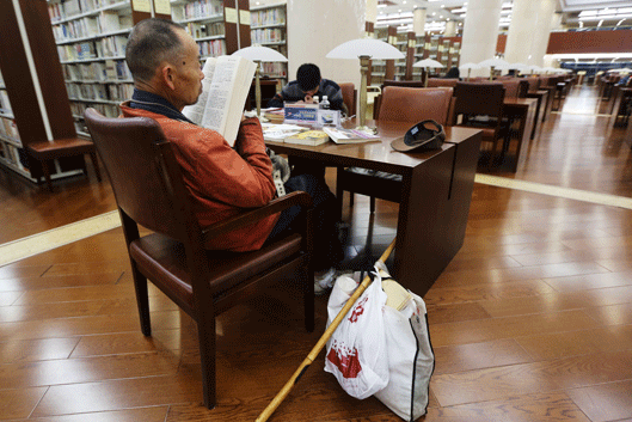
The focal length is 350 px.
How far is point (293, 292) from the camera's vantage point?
1.73 meters

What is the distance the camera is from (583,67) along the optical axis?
23.5 metres

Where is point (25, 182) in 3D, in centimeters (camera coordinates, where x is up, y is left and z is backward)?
(28, 277, -333)

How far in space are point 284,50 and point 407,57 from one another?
6211mm

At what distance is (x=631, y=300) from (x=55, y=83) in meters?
4.51

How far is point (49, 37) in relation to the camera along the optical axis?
309 cm

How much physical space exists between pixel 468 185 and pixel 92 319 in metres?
1.93

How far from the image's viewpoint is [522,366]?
4.30ft

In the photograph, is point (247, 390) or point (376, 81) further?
point (376, 81)

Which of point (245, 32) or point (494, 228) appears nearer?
point (494, 228)

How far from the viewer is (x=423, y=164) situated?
1263 millimetres

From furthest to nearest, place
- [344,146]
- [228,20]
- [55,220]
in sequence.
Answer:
[228,20]
[55,220]
[344,146]

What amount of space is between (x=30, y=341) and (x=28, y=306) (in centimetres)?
28

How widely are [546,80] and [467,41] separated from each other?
2.04 metres

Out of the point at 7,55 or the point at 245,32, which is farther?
the point at 245,32

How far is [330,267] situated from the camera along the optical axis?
1.77m

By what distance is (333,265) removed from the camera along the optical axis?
179 centimetres

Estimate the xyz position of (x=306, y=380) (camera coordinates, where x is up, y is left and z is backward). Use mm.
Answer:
(-590, 34, -1241)

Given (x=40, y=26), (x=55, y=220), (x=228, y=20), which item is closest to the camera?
(x=55, y=220)

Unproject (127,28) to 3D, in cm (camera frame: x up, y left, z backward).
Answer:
(227, 234, -427)

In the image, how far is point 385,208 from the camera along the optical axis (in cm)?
273

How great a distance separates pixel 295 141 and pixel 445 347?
1025 mm

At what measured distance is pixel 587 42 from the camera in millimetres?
20398
